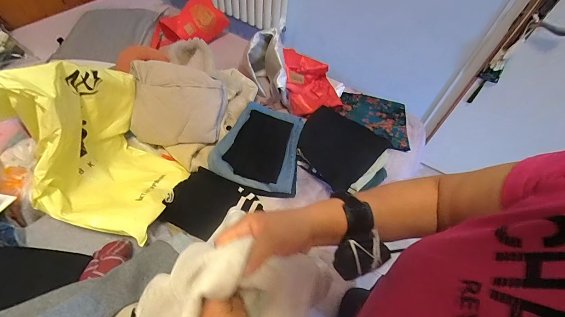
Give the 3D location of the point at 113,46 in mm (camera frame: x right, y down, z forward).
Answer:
(-845, -562, 1395)

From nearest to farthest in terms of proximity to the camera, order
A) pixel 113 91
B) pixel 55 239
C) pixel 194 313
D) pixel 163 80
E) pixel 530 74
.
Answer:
pixel 194 313
pixel 55 239
pixel 113 91
pixel 163 80
pixel 530 74

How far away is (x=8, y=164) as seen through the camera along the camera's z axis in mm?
772

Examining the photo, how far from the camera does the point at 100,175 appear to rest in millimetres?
842

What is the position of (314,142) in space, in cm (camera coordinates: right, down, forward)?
(11.9, -6.0, 101.7)

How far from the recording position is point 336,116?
1090mm

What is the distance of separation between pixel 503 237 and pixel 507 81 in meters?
1.264

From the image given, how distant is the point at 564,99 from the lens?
118.8 centimetres

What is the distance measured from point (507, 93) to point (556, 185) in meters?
1.265

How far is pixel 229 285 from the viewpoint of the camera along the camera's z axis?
0.902ft

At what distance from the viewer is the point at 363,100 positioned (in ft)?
4.095

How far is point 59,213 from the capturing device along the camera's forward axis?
24.87 inches

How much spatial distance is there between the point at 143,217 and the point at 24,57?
1.198m

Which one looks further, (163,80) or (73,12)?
(73,12)

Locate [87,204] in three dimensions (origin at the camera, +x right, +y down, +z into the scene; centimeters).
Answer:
(-51.3, 12.0, 73.1)

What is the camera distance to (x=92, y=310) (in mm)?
525

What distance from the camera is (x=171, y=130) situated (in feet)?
3.194

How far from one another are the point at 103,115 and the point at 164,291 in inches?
27.08

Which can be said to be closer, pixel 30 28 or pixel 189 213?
pixel 189 213

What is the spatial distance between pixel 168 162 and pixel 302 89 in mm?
597

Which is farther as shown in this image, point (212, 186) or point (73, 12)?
point (73, 12)

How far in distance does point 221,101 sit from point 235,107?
8.5 centimetres

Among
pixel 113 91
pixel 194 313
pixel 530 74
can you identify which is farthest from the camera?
pixel 530 74
